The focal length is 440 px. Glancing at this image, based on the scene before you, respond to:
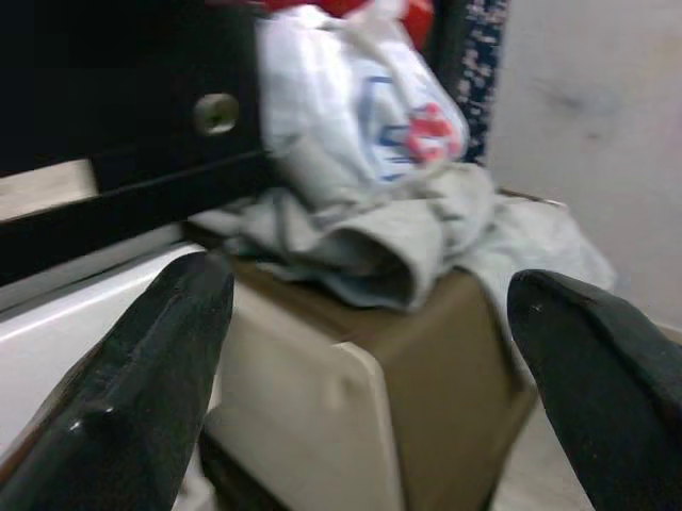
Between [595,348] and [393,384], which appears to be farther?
[393,384]

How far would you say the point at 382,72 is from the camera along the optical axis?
0.387 m

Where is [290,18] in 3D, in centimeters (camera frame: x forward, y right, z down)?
(40.1, -4.9, -22.2)

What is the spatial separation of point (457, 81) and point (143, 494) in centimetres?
105.4

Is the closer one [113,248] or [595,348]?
[595,348]

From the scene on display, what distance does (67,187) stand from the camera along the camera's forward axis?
0.203 meters

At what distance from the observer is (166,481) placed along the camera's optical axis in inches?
2.71

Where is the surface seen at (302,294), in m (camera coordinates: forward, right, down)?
(0.295, -0.028, 0.026)

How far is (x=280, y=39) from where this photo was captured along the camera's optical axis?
1.235ft

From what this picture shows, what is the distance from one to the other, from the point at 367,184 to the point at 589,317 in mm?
314

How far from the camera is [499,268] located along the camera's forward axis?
342 mm

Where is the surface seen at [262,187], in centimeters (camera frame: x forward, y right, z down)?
(29.7, -5.5, -4.7)

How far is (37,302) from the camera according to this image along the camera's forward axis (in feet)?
0.757

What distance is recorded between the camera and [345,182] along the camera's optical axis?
364mm

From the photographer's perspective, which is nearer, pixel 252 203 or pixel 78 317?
pixel 78 317

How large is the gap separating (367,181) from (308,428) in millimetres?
205

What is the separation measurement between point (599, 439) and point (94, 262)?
25.3 cm

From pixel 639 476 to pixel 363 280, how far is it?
0.737ft

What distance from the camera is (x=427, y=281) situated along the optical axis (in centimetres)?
26.4

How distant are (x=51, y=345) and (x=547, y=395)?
246 mm

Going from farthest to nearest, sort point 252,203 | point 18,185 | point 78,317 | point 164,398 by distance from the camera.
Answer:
point 252,203, point 78,317, point 18,185, point 164,398

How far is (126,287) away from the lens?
0.258 m

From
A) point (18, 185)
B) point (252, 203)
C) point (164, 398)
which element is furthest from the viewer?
point (252, 203)
